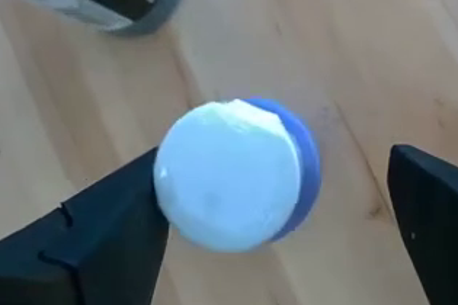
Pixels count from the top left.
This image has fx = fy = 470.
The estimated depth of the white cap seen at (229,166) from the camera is 3 in.
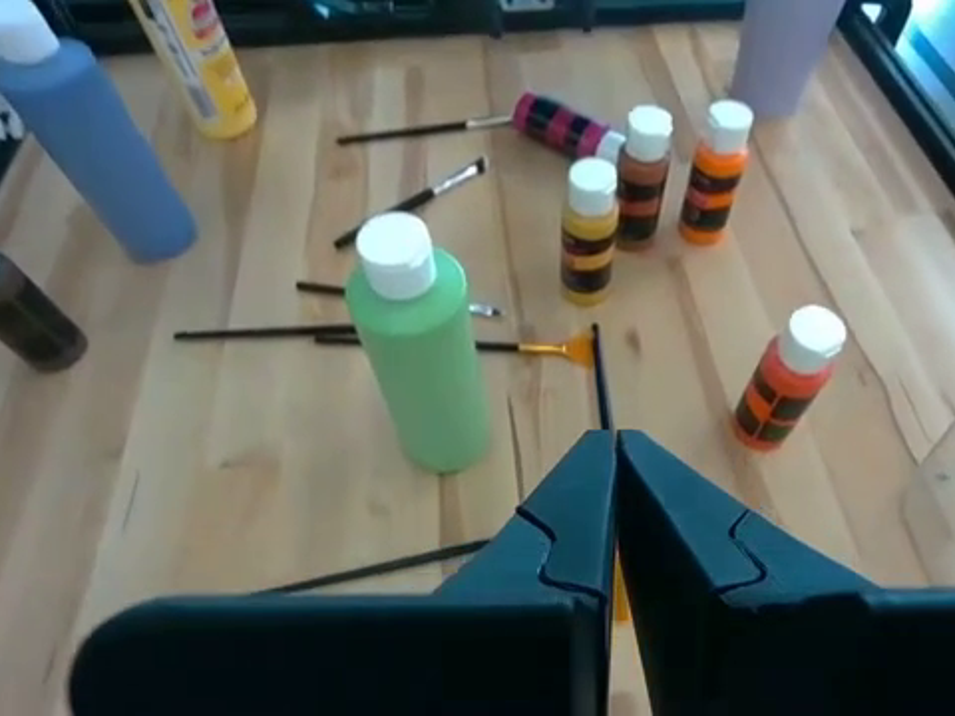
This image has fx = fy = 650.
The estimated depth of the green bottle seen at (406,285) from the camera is 10 in.
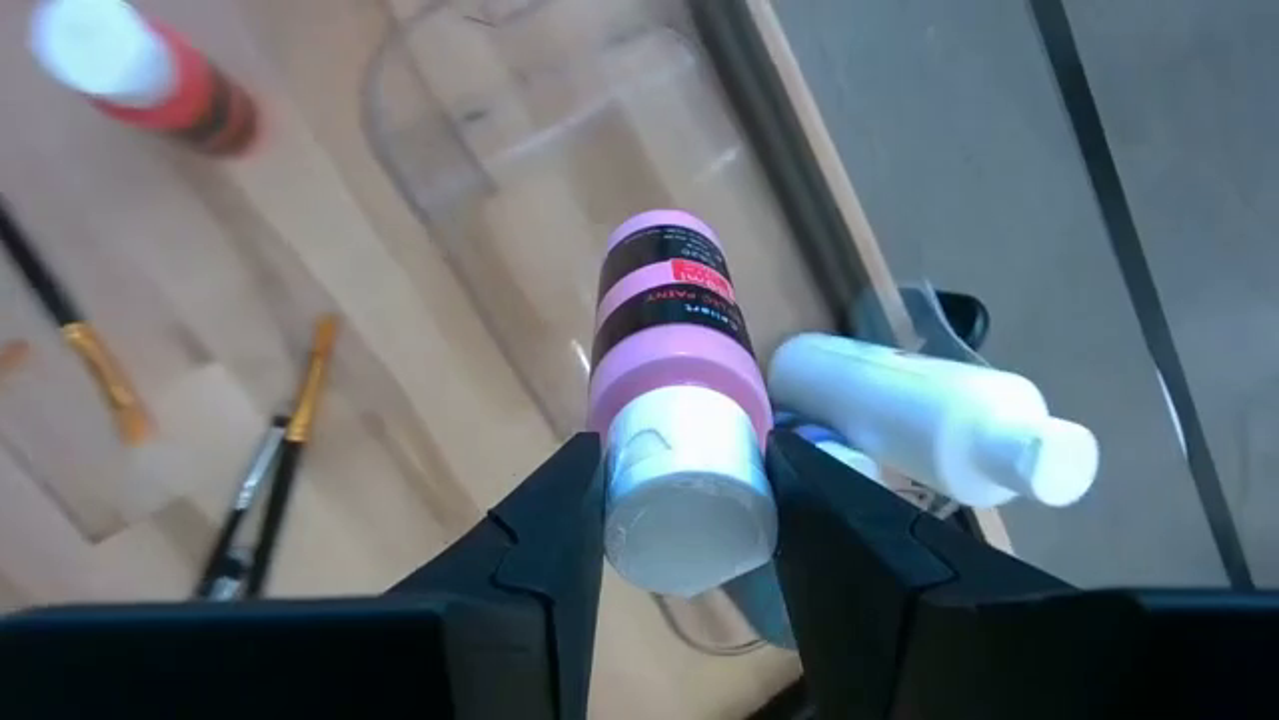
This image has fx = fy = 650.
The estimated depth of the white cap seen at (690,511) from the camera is 4 in.
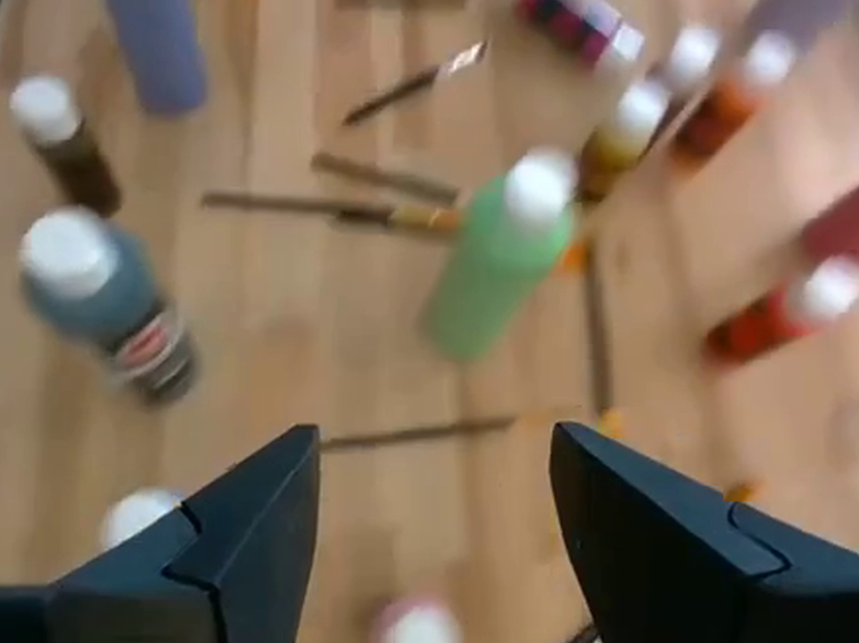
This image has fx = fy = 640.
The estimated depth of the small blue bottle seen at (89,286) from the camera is 10 in.
